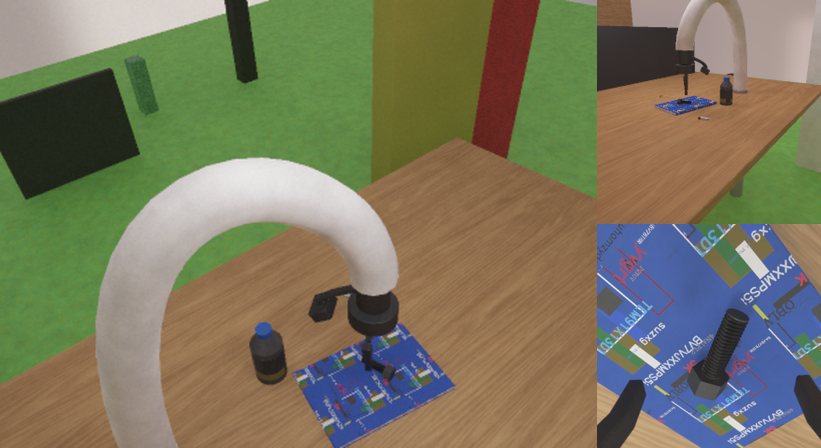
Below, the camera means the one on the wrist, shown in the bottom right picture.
<question>Can you tell if the bolt at pixel (717,357) is more than 9 cm away from the camera?</question>
<answer>yes</answer>
<question>Tell me the distance from the camera to the point at (794,350). Tell me briefly.</question>
<answer>17 cm from the camera.</answer>
<question>Compare the depth of the point at (778,366) and the point at (792,283). Which is farther? Tell me briefly.</question>
<answer>The point at (778,366), it's more distant.</answer>
<question>Distance of the book at pixel (671,303) from the lens? Tell me briefly.</question>
<answer>That's 16 cm.</answer>
<question>How far is the point at (818,338) from where the picture was taken? Tell me briefly.</question>
<answer>The camera is 17 cm from the point at (818,338).</answer>
<question>what is distance of the point at (815,370) to the camera
Tell me briefly.</question>
<answer>Depth: 18 cm.</answer>
<question>From this vantage point, how far off is the point at (743,281)? Tell me briefly.</question>
<answer>The point at (743,281) sits about 15 cm away.</answer>
<question>Where along the depth axis is the point at (615,359), counting from the camera? Tell me briefly.</question>
<answer>Around 18 cm.</answer>
